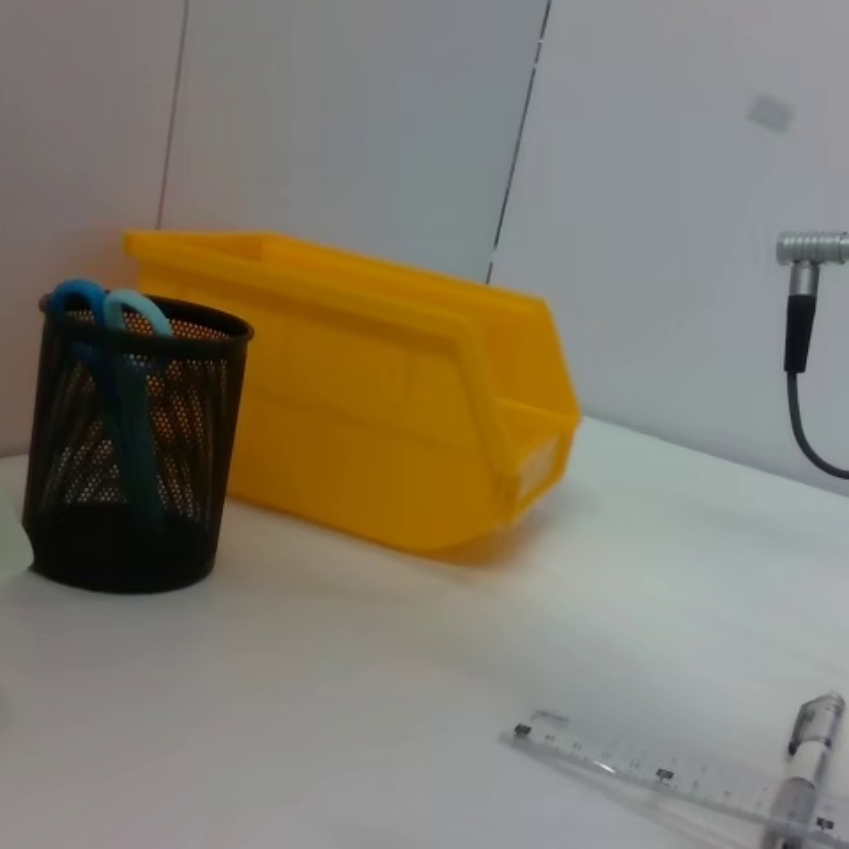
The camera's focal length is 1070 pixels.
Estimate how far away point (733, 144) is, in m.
0.835
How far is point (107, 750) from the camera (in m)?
0.322
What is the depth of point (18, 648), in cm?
36.8
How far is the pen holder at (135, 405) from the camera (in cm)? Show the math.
Physical size ≈ 7.6 cm
Opposite edges: (31, 436), (231, 453)
Size in the image = √((231 − 31)² + (453 − 436)²) = 201 px
Distance from the camera = focal length × physical size / size in the image = 1070 × 7.6 / 201 = 40.5 cm
